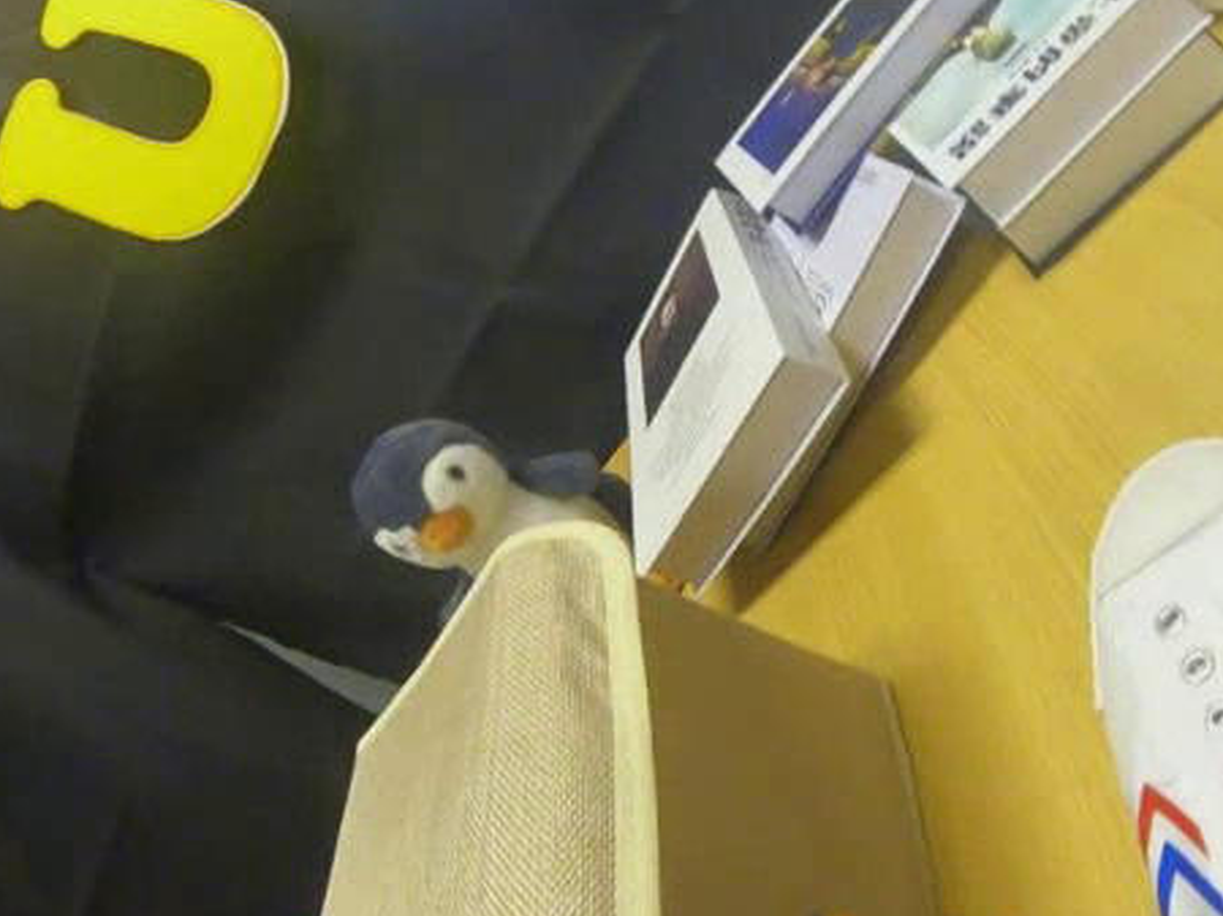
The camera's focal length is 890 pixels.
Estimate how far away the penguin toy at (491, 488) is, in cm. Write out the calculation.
Real size ≈ 14.7 cm
Opposite edges: (374, 542), (575, 451)
Apparent size = √((575 - 374)² + (542 - 451)²) = 221 px
Distance from the camera = focal length · real size / apparent size = 890 · 14.7 / 221 = 59.2 cm
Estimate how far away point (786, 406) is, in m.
0.39
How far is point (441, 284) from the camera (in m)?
0.80
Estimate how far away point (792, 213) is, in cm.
44.5
